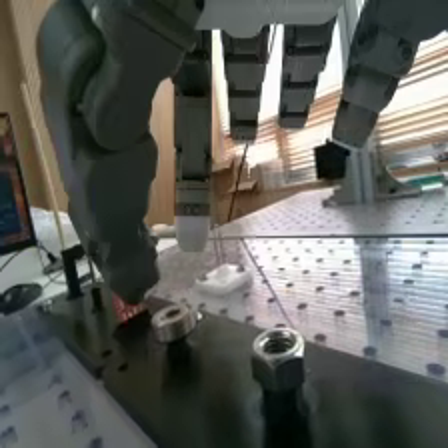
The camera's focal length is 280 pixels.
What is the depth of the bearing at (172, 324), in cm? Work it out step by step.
Physical size ≈ 2.2 cm
Endpoints: (154, 333), (193, 314)
Size in the image = sqrt((193 - 154)^2 + (333 - 314)^2) = 43 px
Distance from the camera = focal length * physical size / size in the image = 280 * 2.2 / 43 = 14.3 cm
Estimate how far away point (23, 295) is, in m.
0.595
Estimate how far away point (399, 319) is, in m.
0.143
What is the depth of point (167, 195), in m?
3.107
